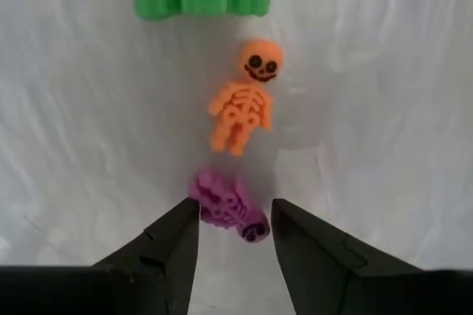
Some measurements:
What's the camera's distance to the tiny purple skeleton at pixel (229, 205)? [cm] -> 9.8
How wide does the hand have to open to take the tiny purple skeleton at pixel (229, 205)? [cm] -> 1.8
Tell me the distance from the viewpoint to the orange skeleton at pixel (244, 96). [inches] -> 3.3
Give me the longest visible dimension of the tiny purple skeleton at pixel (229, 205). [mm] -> 31
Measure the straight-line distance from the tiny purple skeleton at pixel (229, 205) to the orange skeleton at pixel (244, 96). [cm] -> 3.7
